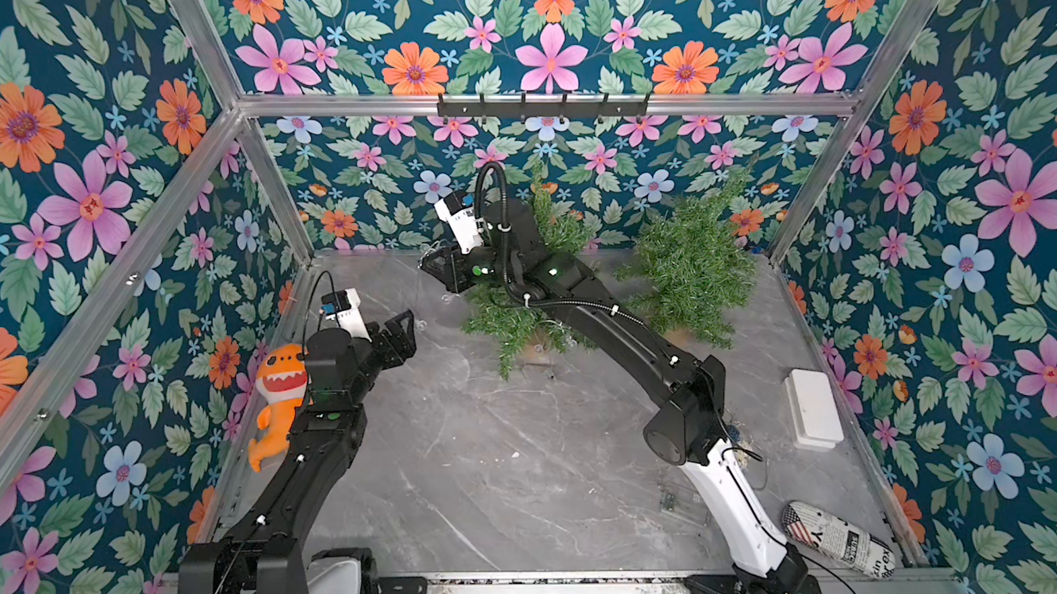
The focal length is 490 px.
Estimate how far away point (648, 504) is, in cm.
85.3
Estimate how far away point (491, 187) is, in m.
1.12
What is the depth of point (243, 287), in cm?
102.0
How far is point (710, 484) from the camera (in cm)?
62.0
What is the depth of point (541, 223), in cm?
76.7
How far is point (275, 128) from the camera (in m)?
1.00
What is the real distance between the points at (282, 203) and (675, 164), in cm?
88.8
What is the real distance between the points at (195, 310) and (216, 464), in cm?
29.7
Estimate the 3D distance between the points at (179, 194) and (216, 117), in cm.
22.6
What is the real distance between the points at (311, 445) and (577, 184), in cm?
79.1
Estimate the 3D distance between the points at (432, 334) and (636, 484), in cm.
50.9
